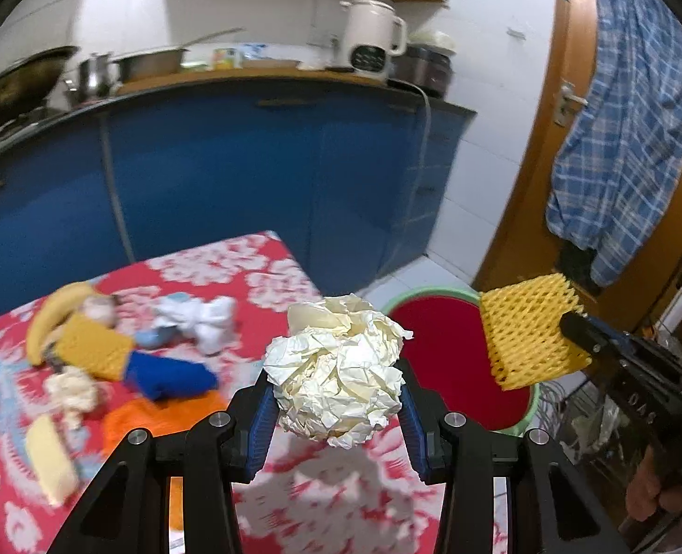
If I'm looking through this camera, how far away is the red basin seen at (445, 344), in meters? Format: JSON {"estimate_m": 0.458}
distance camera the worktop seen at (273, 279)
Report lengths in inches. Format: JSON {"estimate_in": 14.4}
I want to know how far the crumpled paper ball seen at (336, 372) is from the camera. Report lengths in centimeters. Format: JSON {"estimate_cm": 9.6}
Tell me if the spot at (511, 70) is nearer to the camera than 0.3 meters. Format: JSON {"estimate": false}
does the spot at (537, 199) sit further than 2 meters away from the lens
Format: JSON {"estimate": false}
